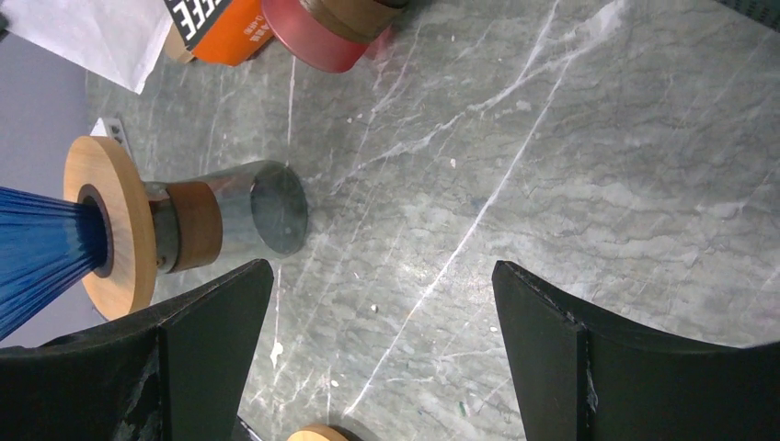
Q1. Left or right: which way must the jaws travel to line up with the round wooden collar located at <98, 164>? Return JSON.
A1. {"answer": "left"}

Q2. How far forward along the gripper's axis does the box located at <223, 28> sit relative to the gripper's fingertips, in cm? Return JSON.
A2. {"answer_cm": 22.5}

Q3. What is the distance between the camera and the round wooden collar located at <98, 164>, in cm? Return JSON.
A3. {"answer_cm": 23.4}

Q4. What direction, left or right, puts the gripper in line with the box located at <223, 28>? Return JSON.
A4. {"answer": "left"}

